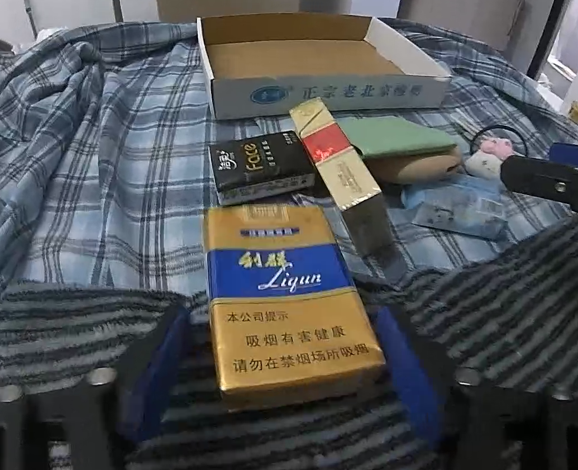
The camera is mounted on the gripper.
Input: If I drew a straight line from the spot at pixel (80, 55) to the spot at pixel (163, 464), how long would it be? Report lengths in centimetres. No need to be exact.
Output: My estimate is 40 centimetres.
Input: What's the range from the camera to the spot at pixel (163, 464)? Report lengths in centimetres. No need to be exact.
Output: I'd say 9 centimetres.
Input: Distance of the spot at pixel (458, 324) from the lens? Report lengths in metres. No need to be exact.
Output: The spot at pixel (458, 324) sits about 0.14 metres away.
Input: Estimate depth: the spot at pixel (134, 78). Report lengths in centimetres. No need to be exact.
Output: The depth is 33 centimetres.
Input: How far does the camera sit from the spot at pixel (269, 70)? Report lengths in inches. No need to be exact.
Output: Maybe 13 inches.
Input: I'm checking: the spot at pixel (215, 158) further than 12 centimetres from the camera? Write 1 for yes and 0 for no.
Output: 1
